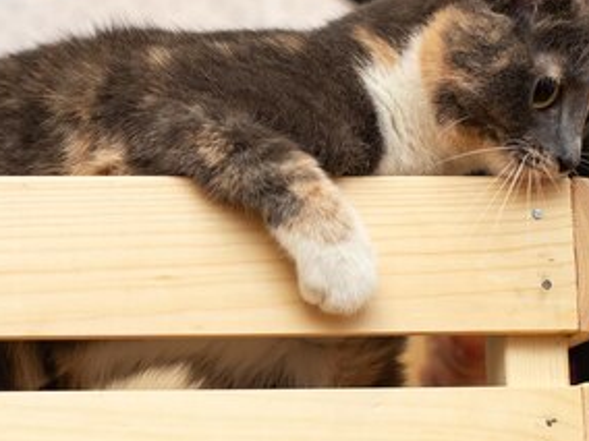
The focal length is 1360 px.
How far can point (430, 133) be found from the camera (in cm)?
105

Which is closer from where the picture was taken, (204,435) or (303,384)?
(204,435)

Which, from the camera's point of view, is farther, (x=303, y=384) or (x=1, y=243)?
(x=303, y=384)

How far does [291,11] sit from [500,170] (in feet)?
2.62

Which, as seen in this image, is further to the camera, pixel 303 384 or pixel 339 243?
pixel 303 384

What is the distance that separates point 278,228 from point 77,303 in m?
0.13

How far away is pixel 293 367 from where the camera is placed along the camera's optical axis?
1.05 meters

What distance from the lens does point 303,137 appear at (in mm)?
983

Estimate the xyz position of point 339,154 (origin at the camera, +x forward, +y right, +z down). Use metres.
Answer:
(0.99, 0.03, -0.05)

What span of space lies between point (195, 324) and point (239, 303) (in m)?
0.03

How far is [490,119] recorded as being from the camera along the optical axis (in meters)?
1.04

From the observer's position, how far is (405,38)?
3.54 feet

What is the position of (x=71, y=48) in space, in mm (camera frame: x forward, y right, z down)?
(1075, -175, -135)

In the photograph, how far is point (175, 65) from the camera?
3.33 feet

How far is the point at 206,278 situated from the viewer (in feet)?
2.75

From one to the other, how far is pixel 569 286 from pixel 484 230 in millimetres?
65

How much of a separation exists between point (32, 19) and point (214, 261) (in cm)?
90

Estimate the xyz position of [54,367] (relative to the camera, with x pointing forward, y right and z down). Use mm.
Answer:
(960, -170, 104)

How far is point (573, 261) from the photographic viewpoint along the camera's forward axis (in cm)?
87

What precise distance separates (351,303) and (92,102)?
0.96ft

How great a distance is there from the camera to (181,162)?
901 mm
